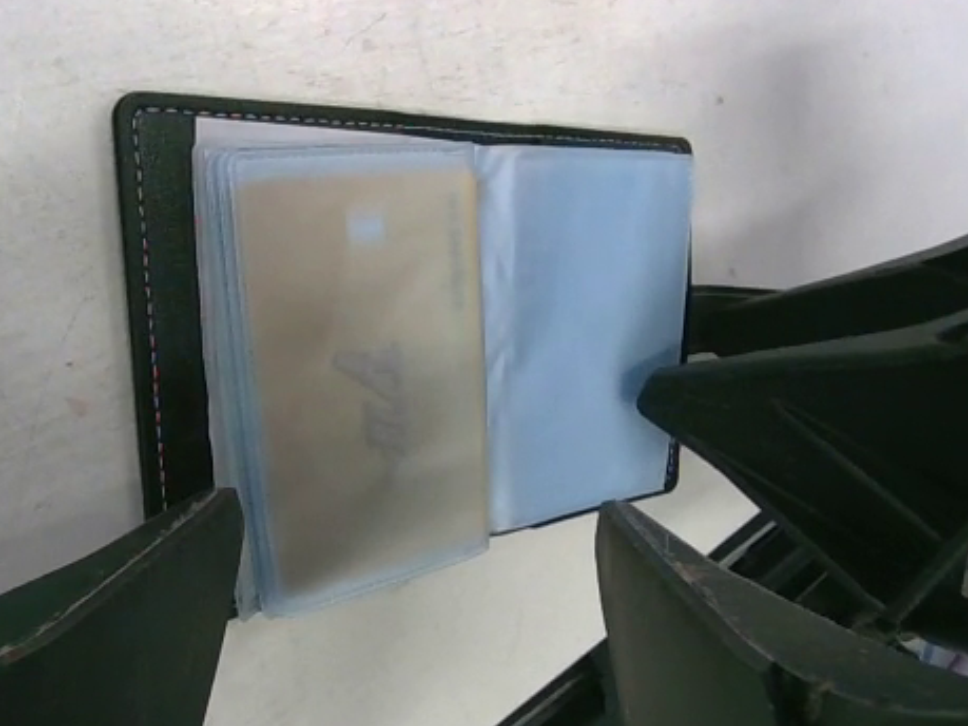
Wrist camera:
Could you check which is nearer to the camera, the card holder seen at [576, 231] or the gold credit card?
gold credit card

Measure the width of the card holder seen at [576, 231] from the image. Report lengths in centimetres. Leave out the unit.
10.3

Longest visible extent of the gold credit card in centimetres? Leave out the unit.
8.8

